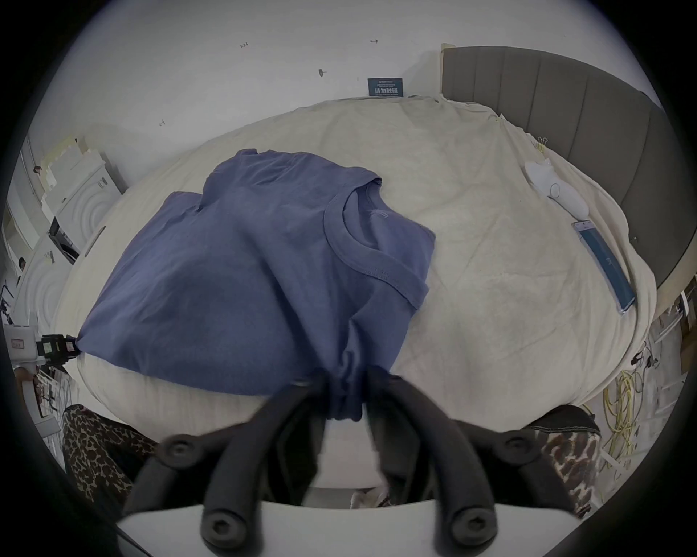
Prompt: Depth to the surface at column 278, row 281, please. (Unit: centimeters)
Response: I'd say 17.5 cm.

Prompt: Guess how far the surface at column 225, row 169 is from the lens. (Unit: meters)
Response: 0.293 m or so.

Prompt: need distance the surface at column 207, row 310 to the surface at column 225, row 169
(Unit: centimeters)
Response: About 26.9 cm, straight-line.

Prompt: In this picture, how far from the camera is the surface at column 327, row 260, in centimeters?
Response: Roughly 17.7 cm from the viewpoint.

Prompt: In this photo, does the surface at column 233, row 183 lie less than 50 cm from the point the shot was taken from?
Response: Yes

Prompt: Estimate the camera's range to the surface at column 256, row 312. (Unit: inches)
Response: Roughly 6.7 in.

